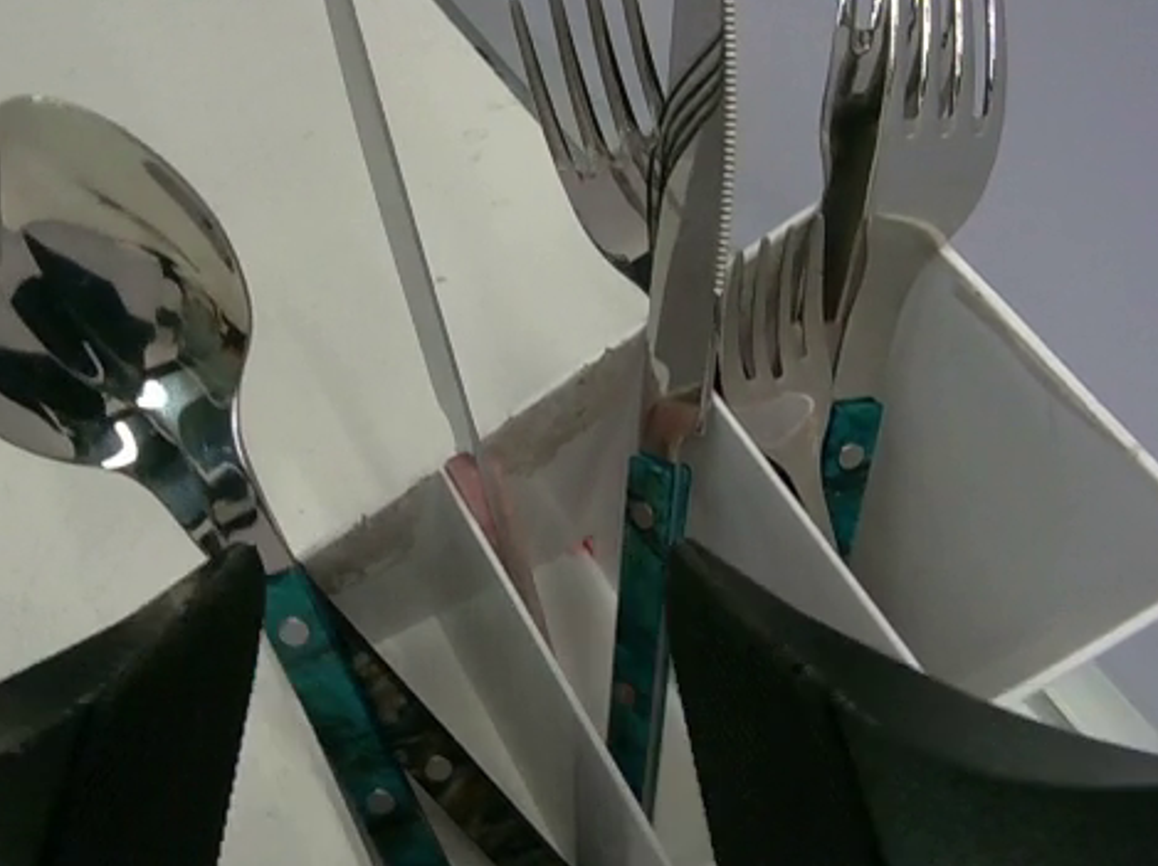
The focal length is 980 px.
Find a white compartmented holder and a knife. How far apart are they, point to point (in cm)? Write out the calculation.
White compartmented holder: pixel (1028, 536), depth ≈ 18.4 cm
Knife: pixel (692, 183), depth ≈ 18.0 cm
Difference in the image plane ≈ 9.3 cm
Depth difference = 18.4 - 18.0 = 0.4 cm
Distance = sqrt(difference in the image plane^2 + depth difference^2) = sqrt(9.3^2 + 0.4^2) = 9.3 cm
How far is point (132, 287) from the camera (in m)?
0.170
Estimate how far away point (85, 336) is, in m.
0.174
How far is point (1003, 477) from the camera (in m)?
0.186
